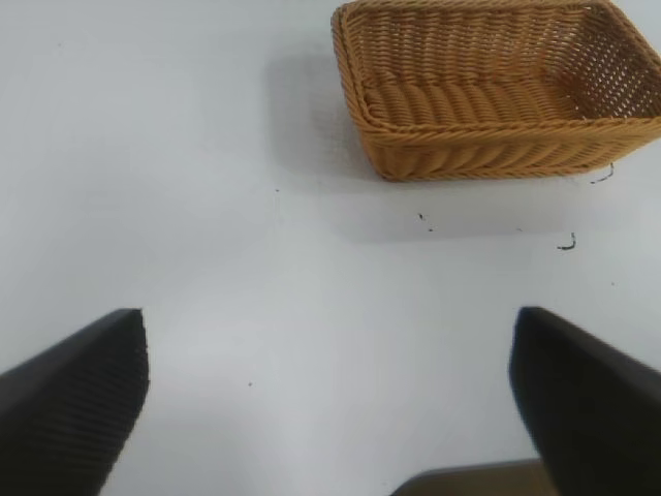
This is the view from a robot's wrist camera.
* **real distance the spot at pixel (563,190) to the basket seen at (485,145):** 101 mm
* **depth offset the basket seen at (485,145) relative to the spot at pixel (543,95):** -115 mm
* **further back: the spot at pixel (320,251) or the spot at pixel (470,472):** the spot at pixel (320,251)
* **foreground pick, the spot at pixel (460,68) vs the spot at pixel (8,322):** the spot at pixel (8,322)
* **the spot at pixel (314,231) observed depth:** 382 mm
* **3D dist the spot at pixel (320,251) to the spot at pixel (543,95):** 256 mm
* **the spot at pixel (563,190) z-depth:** 418 mm
